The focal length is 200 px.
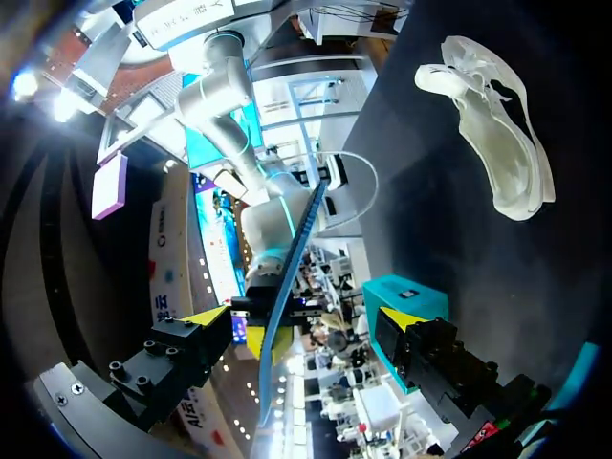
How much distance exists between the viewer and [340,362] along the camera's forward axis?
413.9 centimetres

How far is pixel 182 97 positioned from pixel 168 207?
5344 millimetres

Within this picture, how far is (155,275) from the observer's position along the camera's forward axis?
427.0 centimetres

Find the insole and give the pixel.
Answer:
[287, 277]

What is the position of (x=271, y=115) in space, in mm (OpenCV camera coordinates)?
(-659, -2366, 3492)

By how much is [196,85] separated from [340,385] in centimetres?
564.6

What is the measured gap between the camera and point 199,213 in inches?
225.96

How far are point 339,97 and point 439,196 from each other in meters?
2.88

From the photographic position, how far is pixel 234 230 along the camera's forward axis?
602.0 cm

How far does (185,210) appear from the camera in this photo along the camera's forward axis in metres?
4.54

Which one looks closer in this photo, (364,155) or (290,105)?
(364,155)

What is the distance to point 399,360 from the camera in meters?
0.07

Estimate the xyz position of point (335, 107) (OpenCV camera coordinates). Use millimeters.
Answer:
(499, -2044, 2783)

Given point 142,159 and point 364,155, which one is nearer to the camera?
point 364,155

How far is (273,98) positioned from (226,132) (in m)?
3.40

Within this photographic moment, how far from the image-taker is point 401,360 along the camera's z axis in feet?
0.23

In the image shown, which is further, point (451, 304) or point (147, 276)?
point (147, 276)

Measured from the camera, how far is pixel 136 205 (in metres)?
3.65
